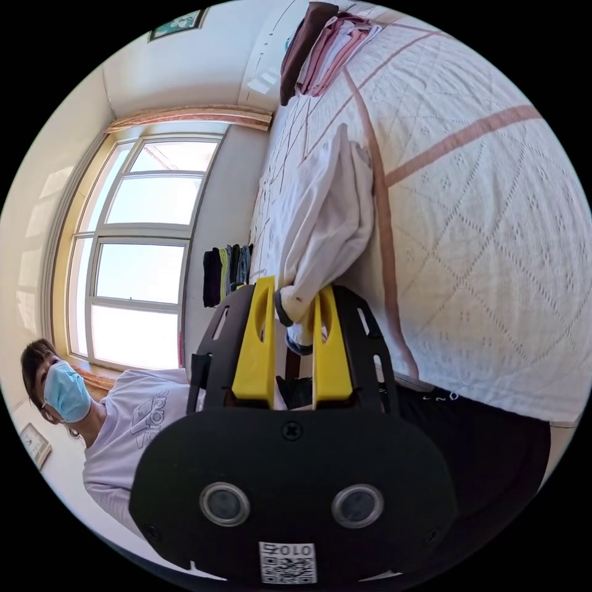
What's the z-distance of the point at 357,281 from the camera? Around 14.6 cm.
Is the point at 263,189 in front of the point at 239,220, as seen from the camera? Yes
is the point at 375,193 closer than 6 cm to the camera No
how far away is the point at 244,252 from the point at 290,370 Around 120.8 cm.
the camera and the point at 244,252 more than 200 cm apart? No
Which sits further from the lens, the point at 419,403 or the point at 290,370? The point at 290,370 is deeper.
